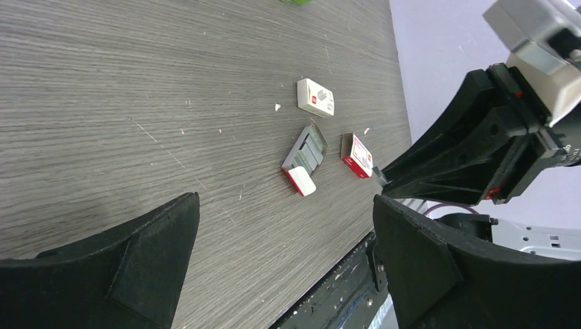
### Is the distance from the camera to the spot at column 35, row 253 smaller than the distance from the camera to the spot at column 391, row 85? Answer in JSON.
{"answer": true}

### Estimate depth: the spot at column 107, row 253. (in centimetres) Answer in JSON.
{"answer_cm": 7.5}

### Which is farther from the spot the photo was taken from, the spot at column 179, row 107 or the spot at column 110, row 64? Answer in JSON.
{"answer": "spot at column 179, row 107"}

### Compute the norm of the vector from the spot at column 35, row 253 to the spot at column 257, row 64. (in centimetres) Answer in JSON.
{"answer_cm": 21.7}

